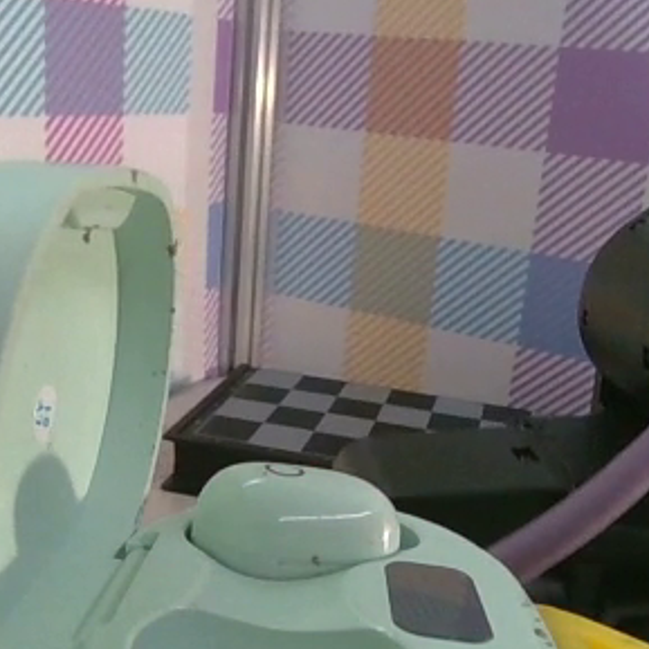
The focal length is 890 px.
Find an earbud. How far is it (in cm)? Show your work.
Position in the image: (281, 524)
Edge pixels: (192, 520), (396, 520)
Size in pixels = 396 - 192 = 204 px
Physical size ≈ 2.0 cm
Depth = focal length · physical size / size in pixels = 890 · 2.0 / 204 = 8.7 cm
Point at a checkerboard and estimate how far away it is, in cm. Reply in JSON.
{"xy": [266, 414], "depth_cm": 69.2}
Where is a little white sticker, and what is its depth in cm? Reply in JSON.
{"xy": [46, 407], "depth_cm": 8.4}
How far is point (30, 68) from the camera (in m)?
0.656
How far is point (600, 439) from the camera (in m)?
0.233
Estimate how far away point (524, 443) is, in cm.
22.8
